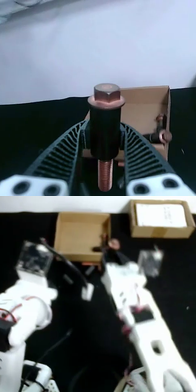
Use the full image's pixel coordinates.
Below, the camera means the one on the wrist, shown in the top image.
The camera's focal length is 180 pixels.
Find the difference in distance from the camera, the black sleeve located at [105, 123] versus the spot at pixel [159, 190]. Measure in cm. 4.1 cm
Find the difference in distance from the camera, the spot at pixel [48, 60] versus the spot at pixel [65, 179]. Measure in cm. 39.8 cm
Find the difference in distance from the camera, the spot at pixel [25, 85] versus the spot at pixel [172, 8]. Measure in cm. 24.2 cm
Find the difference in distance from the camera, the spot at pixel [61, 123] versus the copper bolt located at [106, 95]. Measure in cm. 34.3 cm
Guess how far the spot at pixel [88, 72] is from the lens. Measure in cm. 46.4 cm
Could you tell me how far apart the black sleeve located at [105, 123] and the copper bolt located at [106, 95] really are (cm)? 1.7 cm
